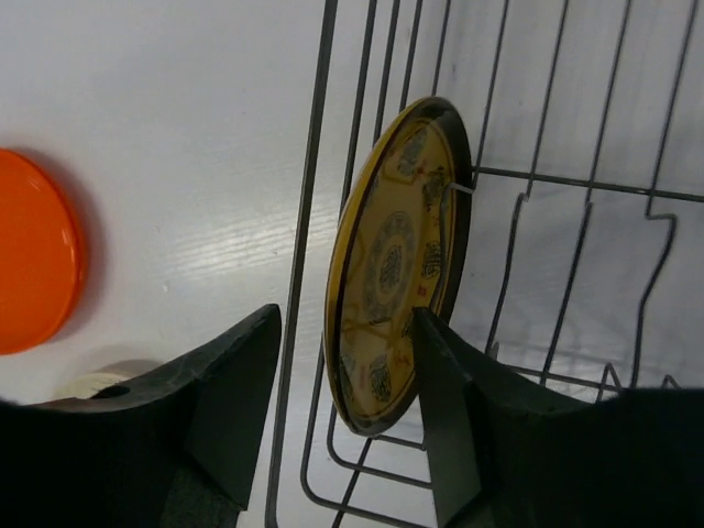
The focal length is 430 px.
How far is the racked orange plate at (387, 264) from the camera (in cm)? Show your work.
True size ~ 13.1 cm
Opposite edges: (359, 432), (434, 97)
Apparent size = sqrt((434 - 359)**2 + (432 - 97)**2) = 343 px
Depth = focal length * true size / apparent size = 430 * 13.1 / 343 = 16.4 cm
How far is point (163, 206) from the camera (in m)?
0.298
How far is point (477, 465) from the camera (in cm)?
6.1
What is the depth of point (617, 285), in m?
0.248
